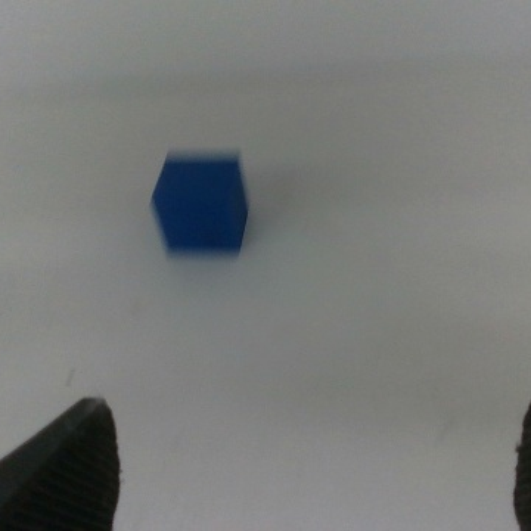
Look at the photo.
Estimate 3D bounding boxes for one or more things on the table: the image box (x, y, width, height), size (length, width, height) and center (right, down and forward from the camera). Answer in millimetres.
blue cube: [152, 153, 96, 99]; [54, 34, 52]; [-40, -37, 433] mm

